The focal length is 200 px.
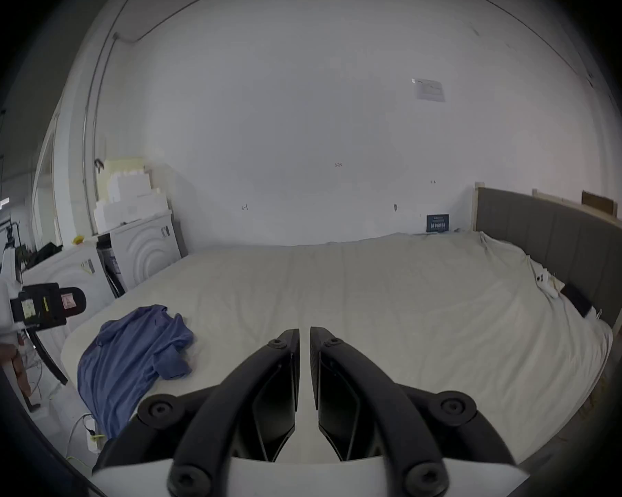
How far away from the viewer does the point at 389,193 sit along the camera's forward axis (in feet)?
3.691

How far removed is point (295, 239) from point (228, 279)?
589mm

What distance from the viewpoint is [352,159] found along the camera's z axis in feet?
3.564

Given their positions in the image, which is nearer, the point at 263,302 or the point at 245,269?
the point at 263,302

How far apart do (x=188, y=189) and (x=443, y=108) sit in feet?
6.277

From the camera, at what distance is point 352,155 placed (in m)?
1.077

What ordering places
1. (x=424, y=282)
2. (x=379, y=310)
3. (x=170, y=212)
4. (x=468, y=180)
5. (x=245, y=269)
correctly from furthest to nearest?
1. (x=170, y=212)
2. (x=468, y=180)
3. (x=245, y=269)
4. (x=424, y=282)
5. (x=379, y=310)

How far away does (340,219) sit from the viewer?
121.2 cm

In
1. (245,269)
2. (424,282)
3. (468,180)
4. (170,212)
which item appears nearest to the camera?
(424,282)

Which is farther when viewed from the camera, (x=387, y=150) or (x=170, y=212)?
(x=170, y=212)

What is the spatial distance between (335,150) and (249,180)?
582mm

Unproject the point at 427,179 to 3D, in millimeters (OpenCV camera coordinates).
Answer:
(741, -437, 1061)

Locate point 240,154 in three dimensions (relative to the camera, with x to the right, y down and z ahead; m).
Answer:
(-0.463, -0.614, 1.140)

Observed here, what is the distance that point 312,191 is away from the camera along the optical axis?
117.4 cm

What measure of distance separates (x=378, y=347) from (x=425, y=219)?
103.9 cm

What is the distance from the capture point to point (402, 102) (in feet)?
3.008

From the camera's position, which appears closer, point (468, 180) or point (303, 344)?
point (303, 344)

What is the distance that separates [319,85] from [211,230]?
1262 millimetres

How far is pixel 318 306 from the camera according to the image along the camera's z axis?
57.9cm

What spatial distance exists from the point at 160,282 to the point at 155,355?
61.3cm

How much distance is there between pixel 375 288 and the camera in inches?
24.97

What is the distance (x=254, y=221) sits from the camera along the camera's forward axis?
1282 millimetres

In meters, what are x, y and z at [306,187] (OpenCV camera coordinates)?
(-0.029, -0.378, 1.171)
